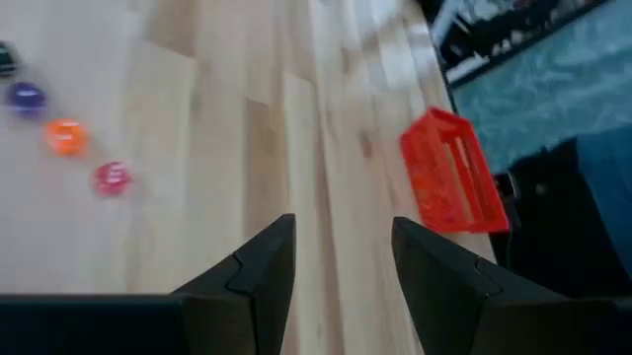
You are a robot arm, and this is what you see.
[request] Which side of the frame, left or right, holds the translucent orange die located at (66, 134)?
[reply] left
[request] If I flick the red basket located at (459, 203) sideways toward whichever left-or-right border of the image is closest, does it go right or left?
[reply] right
